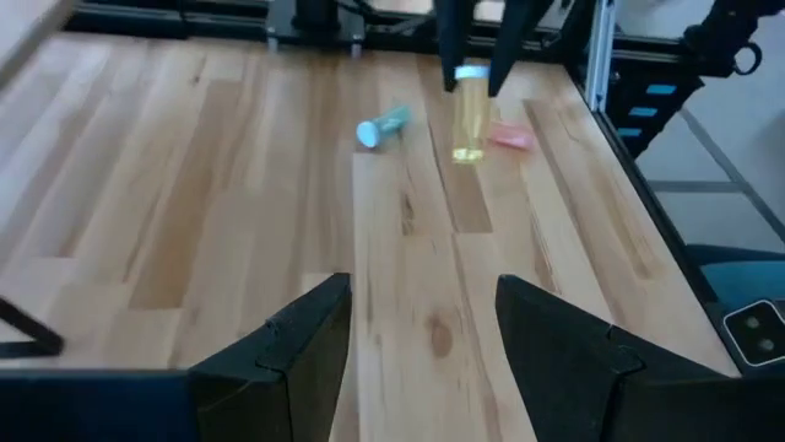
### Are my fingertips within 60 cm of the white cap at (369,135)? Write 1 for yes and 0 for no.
1

